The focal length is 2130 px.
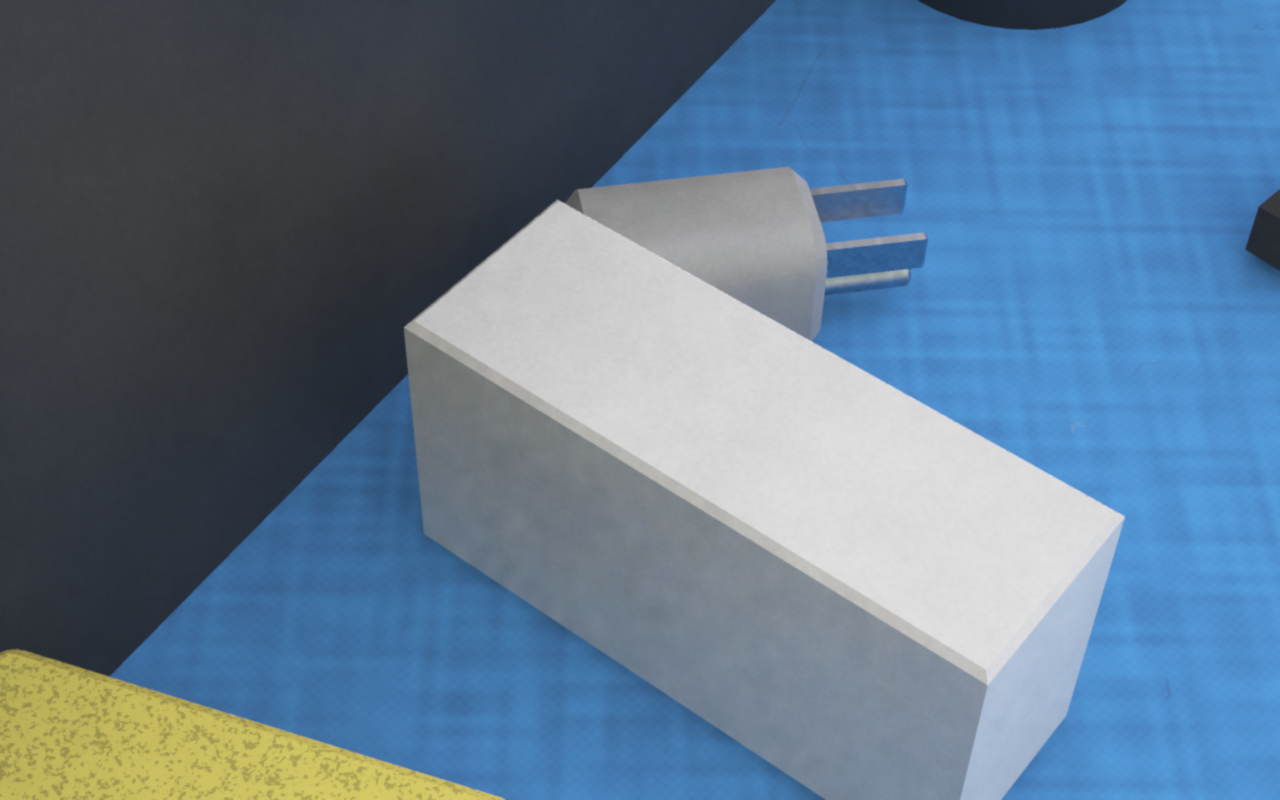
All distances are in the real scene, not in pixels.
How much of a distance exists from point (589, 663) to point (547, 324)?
0.172 feet

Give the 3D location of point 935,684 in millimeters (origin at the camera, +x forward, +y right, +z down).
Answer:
(257, 36, 34)

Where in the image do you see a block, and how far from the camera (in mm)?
(752, 519), 264 mm

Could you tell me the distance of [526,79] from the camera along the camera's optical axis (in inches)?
13.21

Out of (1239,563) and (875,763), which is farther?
(1239,563)

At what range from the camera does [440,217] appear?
1.084 feet

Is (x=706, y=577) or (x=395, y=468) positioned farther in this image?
(x=395, y=468)

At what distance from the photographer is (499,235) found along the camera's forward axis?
1.150 feet

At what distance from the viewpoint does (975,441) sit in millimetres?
274

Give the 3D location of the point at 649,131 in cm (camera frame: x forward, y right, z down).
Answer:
(38.4, 0.2, -4.8)

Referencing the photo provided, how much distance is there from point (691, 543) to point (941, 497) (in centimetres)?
3.2

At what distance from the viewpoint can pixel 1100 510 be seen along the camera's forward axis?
10.48 inches

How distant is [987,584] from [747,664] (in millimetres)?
39

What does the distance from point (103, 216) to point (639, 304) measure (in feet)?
0.24

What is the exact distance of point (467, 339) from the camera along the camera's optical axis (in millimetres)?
284

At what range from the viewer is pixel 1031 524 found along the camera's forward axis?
265 millimetres

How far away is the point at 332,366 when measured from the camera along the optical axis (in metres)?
0.32

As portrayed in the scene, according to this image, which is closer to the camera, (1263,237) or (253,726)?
(253,726)
